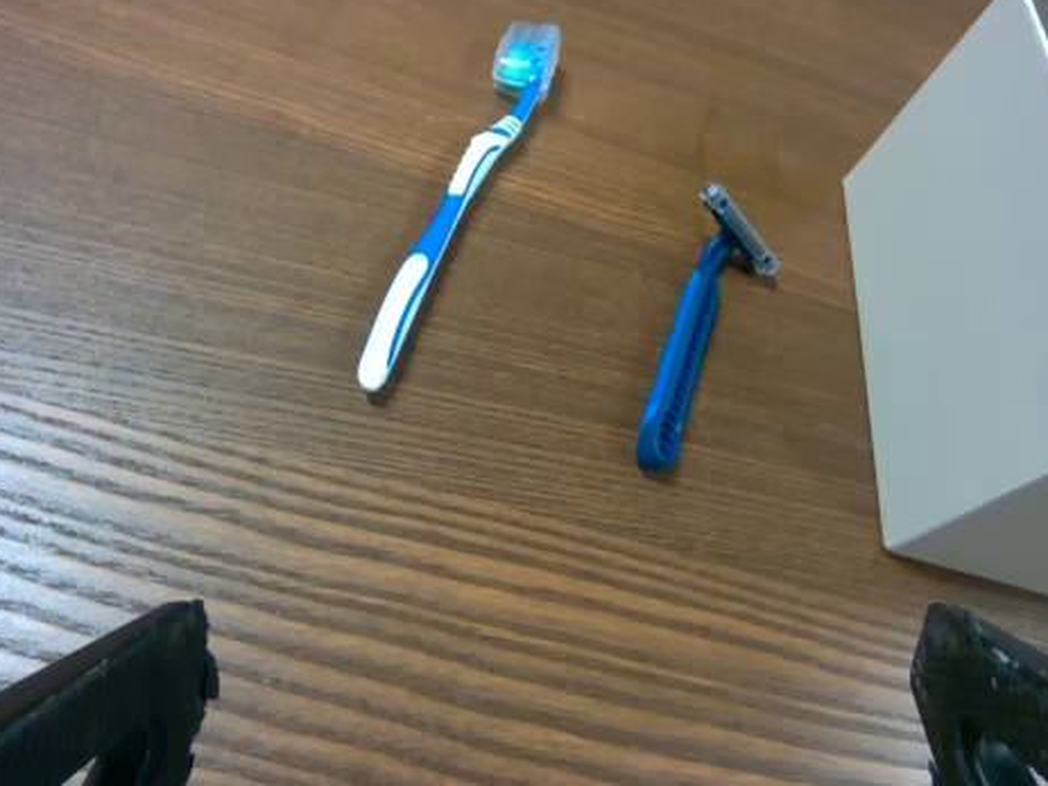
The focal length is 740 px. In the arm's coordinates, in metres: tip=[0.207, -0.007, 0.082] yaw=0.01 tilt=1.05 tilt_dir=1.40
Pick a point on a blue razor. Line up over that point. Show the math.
Blue razor: at (668, 404)
Going straight down, the gripper lands at: (437, 731)
Offset right in the image ≈ 0.061 m
Offset up in the image ≈ 0.094 m
Image right, in the arm's axes = (cos(yaw), sin(yaw)) = (cos(0.01), sin(0.01)) = (1.000, 0.010)
Image up, in the arm's axes = (-sin(yaw), cos(yaw)) = (-0.010, 1.000)
Move = offset right * image right + offset up * image up = 0.061 * (1.000, 0.010) + 0.094 * (-0.010, 1.000) = (0.060, 0.095) m
Target = tip + move = (0.207, -0.007) + (0.060, 0.095) = (0.267, 0.088) m
Length of the move = sqrt(0.060^2 + 0.095^2) = 0.112 m
Already lined up (within 0.02 m)? 0.112 >= 0.02, so no
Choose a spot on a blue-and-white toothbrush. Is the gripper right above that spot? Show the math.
Blue-and-white toothbrush: at (528, 50)
Going straight down, the gripper lands at: (437, 731)
Offset right in the image ≈ 0.010 m
Offset up in the image ≈ 0.252 m
Image right, in the arm's axes = (cos(yaw), sin(yaw)) = (cos(0.01), sin(0.01)) = (1.000, 0.010)
Image up, in the arm's axes = (-sin(yaw), cos(yaw)) = (-0.010, 1.000)
Move = offset right * image right + offset up * image up = 0.010 * (1.000, 0.010) + 0.252 * (-0.010, 1.000) = (0.007, 0.252) m
Target = tip + move = (0.207, -0.007) + (0.007, 0.252) = (0.214, 0.245) m
Length of the move = sqrt(0.007^2 + 0.252^2) = 0.252 m
Lined up (within 0.02 m)? 0.252 >= 0.02, so no
